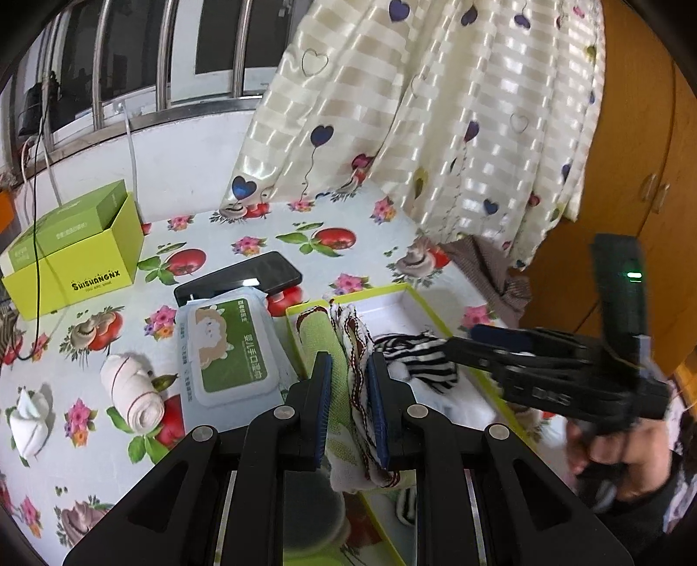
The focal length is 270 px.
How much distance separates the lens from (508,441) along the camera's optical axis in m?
0.058

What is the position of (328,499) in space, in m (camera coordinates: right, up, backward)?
(-0.011, -0.122, -0.124)

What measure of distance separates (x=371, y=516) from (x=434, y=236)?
0.712 meters

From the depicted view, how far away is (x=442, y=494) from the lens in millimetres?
45

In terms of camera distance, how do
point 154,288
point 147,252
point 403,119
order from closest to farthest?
point 154,288, point 147,252, point 403,119

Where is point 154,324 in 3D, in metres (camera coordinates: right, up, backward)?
(-0.229, -0.038, -0.259)

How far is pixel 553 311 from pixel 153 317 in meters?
1.092

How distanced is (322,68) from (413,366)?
1.506 feet

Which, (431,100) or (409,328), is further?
(431,100)

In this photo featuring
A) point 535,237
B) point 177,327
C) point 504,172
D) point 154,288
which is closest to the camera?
point 177,327

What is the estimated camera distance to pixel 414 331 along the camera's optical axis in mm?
305

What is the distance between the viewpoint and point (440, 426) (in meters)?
0.069

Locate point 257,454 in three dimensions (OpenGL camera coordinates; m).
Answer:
(-0.023, -0.043, -0.059)

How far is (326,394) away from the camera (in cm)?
9.2

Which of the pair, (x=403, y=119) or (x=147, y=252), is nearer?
(x=147, y=252)

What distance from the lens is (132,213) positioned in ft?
1.064

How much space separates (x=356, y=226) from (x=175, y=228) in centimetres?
33.6

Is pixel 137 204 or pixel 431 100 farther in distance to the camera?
pixel 431 100

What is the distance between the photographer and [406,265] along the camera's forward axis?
0.390 m

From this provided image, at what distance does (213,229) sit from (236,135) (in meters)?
0.174

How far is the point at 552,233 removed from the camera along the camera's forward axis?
69.4 centimetres

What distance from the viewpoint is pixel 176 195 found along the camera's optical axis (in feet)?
1.334

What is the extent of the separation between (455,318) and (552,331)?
0.486 ft
